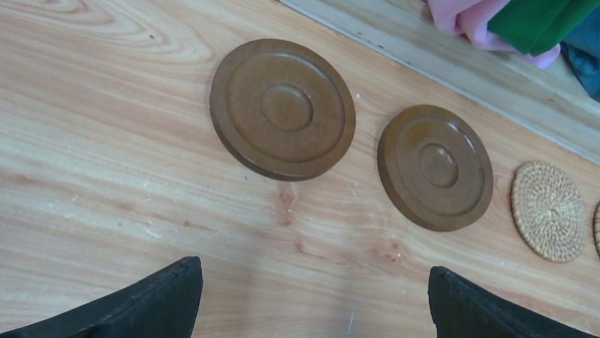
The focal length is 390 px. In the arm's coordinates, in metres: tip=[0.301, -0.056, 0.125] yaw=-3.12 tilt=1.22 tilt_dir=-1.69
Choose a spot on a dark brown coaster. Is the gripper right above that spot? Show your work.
Dark brown coaster: at (282, 106)
Going straight down, the gripper lands at: (250, 302)
Gap right in the picture ≈ 0.010 m
Gap up in the picture ≈ 0.142 m
Picture right, in the arm's axes = (cos(yaw), sin(yaw)) = (cos(-3.12), sin(-3.12)) = (-1.000, -0.022)
Picture up, in the arm's axes = (-sin(yaw), cos(yaw)) = (0.022, -1.000)
Move = gap right × picture right + gap up × picture up = 0.010 × (-1.000, -0.022) + 0.142 × (0.022, -1.000) = (-0.007, -0.142) m
New position = tip + move = (0.301, -0.056) + (-0.007, -0.142) = (0.294, -0.198) m
Length of the move = √((-0.007)² + (-0.142)²) = 0.142 m
Lined up (within 0.02 m)? 0.142 ≥ 0.02, so no
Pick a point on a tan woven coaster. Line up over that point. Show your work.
Tan woven coaster: at (546, 200)
Going straight down, the gripper lands at: (250, 302)
Gap right in the picture ≈ 0.272 m
Gap up in the picture ≈ 0.111 m
Picture right, in the arm's axes = (cos(yaw), sin(yaw)) = (cos(-3.12), sin(-3.12)) = (-1.000, -0.022)
Picture up, in the arm's axes = (-sin(yaw), cos(yaw)) = (0.022, -1.000)
Move = gap right × picture right + gap up × picture up = 0.272 × (-1.000, -0.022) + 0.111 × (0.022, -1.000) = (-0.270, -0.117) m
New position = tip + move = (0.301, -0.056) + (-0.270, -0.117) = (0.031, -0.173) m
Length of the move = √((-0.270)² + (-0.117)²) = 0.294 m
Lined up before moving (within 0.02 m)? 0.294 ≥ 0.02, so no
